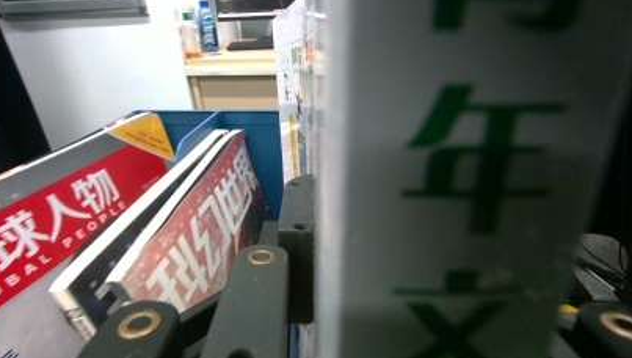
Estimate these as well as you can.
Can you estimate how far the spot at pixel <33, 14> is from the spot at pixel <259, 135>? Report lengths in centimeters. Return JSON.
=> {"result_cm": 160}
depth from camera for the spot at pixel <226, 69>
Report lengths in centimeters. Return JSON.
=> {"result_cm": 136}
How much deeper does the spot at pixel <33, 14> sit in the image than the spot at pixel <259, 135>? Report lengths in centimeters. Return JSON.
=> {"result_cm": 103}
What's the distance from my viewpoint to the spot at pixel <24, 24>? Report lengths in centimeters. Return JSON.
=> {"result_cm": 135}
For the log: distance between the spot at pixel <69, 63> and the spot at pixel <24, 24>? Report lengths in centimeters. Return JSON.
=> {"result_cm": 20}
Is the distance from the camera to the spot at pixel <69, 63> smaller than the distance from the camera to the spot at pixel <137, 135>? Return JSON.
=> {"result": false}
